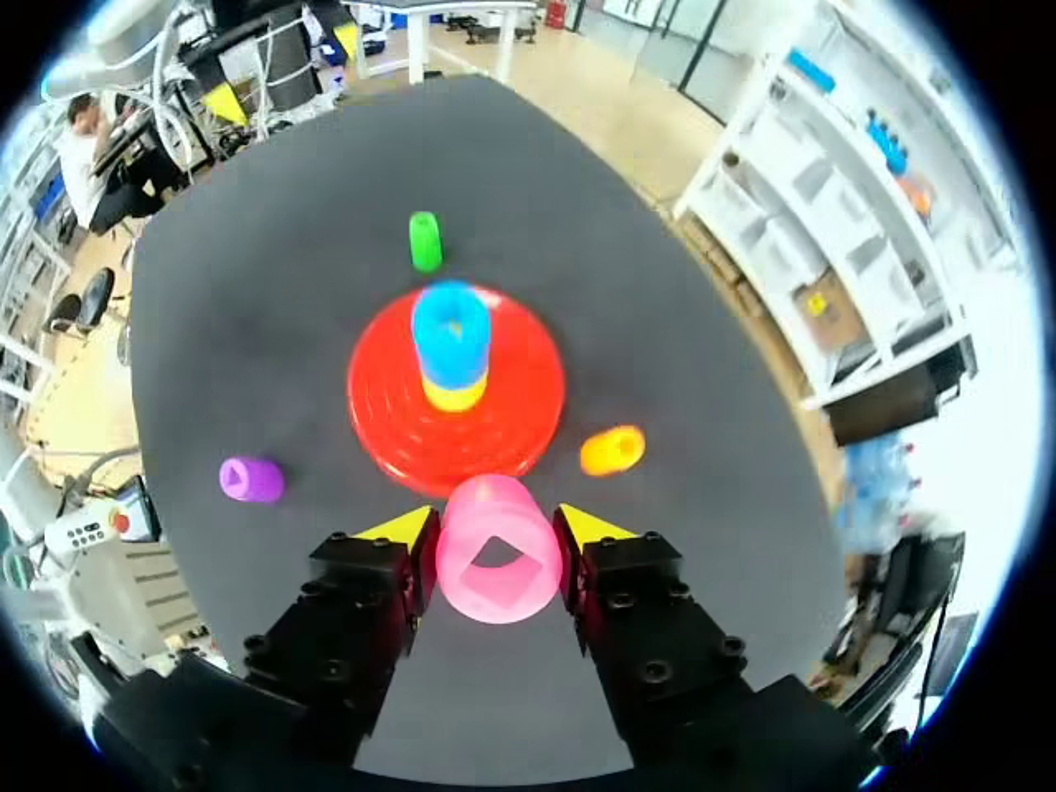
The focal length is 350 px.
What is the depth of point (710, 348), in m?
0.33
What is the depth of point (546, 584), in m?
0.09
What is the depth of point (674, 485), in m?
0.28
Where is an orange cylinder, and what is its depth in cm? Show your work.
Position in the image: (611, 447)
Endpoints: (606, 431), (620, 472)
Apparent span = sqrt((620 - 606)^2 + (472 - 431)^2) = 43 px
Actual span: about 3.1 cm
Depth = focal length * actual span / apparent span = 350 * 3.1 / 43 = 25.2 cm
